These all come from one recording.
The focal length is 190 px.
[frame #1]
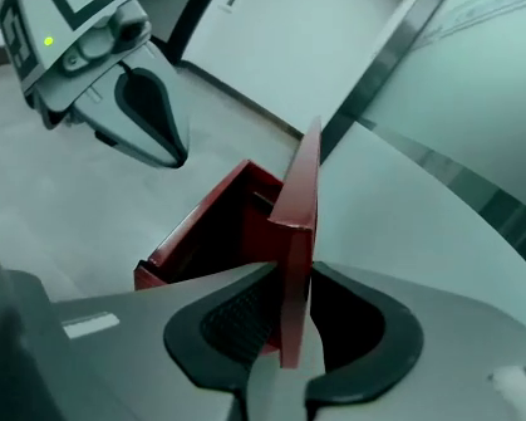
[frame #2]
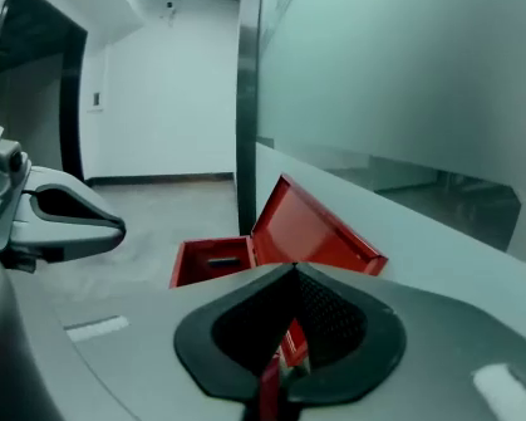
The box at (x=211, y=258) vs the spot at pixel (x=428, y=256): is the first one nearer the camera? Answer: No.
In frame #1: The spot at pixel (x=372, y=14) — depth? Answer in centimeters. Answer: Close to 165.3 cm.
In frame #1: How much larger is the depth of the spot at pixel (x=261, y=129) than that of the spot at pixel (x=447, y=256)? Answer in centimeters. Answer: 242.6 cm behind.
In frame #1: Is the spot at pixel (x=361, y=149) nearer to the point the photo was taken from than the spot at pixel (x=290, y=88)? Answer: Yes.
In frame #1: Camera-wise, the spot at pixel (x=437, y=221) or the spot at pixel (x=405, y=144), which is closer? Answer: The spot at pixel (x=437, y=221) is closest.
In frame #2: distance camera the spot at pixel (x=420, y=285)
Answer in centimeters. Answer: 15.0 cm, roughly.
